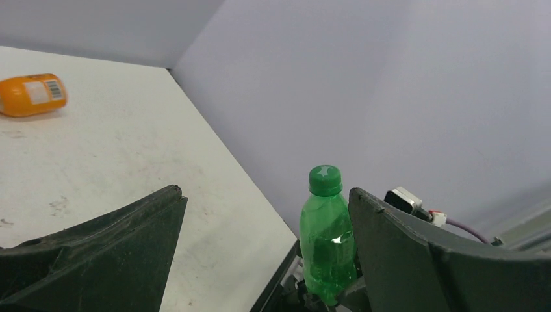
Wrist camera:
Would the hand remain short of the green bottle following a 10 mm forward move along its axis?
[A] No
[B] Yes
B
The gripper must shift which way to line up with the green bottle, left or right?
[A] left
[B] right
B
